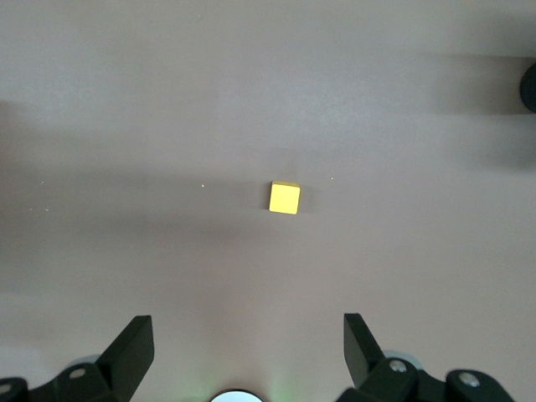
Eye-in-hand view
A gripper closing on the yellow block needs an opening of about 5.0 cm.
